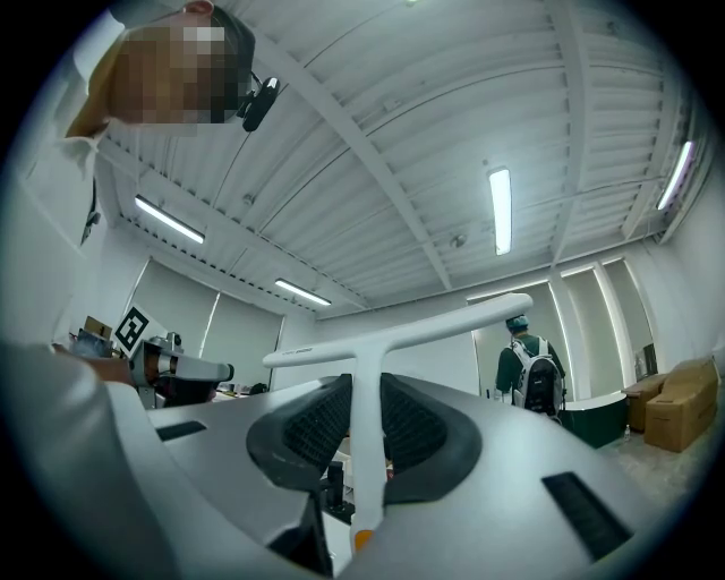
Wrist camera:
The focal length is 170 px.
closest to lens, the spot at (249, 224) or the spot at (303, 276): spot at (249, 224)
distance from camera to the spot at (288, 181) (metres): 1.49
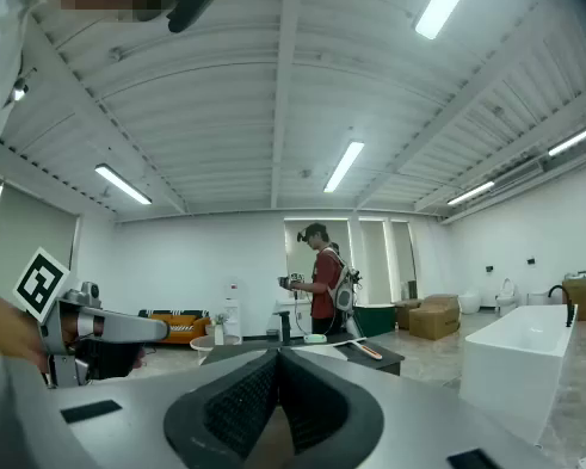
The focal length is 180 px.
closest to lens, the squeegee at pixel (370, 350) or the spot at (403, 294): squeegee at pixel (370, 350)
distance from camera to the spot at (239, 196) (metres): 3.61
